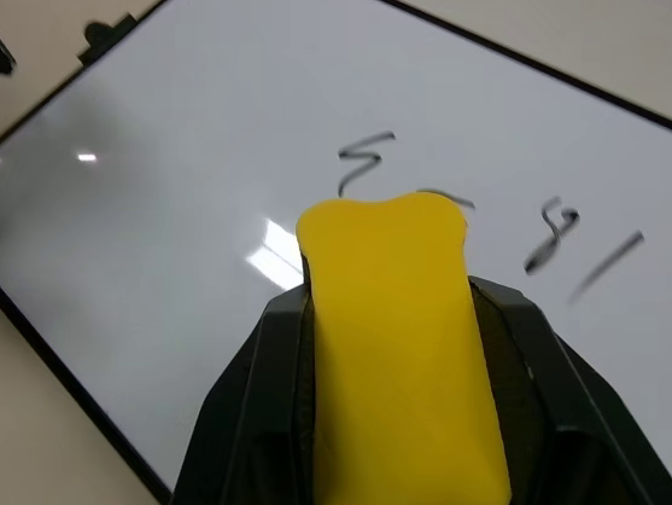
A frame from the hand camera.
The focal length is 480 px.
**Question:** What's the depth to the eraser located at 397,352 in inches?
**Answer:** Looks like 3.3 inches.

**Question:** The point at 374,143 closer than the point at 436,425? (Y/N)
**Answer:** N.

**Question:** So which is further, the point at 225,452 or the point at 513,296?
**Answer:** It's the point at 513,296.

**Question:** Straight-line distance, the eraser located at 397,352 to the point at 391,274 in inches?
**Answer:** I get 0.6 inches.

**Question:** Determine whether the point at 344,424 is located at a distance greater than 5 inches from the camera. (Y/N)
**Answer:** N.

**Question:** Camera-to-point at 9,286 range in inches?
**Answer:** Around 7.1 inches.

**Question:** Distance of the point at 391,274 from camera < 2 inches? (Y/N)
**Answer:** N.

